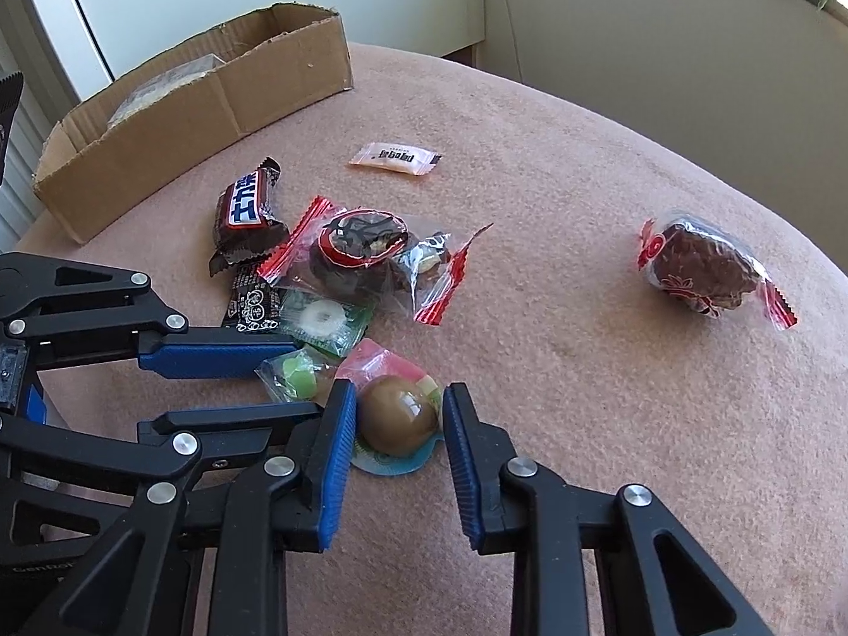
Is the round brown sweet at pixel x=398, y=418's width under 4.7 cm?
Yes.
